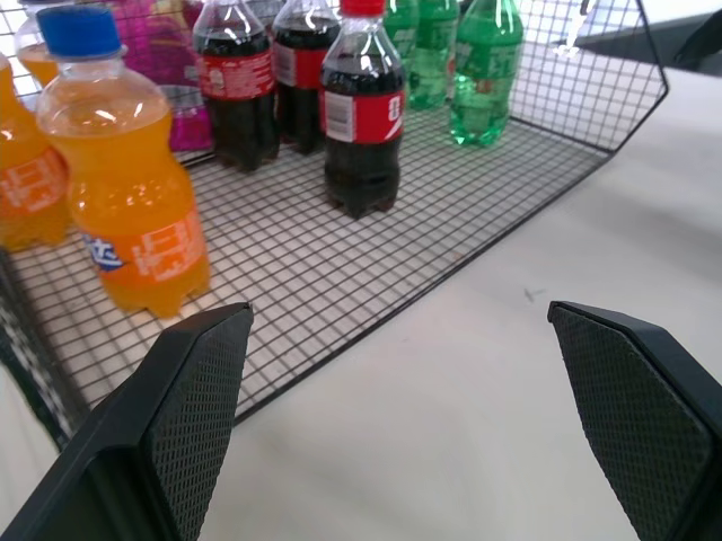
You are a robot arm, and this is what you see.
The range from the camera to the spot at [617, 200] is 38 centimeters.
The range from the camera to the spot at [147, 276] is 25 centimeters.
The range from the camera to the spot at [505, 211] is 36 centimeters.
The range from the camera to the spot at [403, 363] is 24 centimeters.
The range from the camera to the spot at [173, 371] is 7 centimeters.
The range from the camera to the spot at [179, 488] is 7 centimeters.
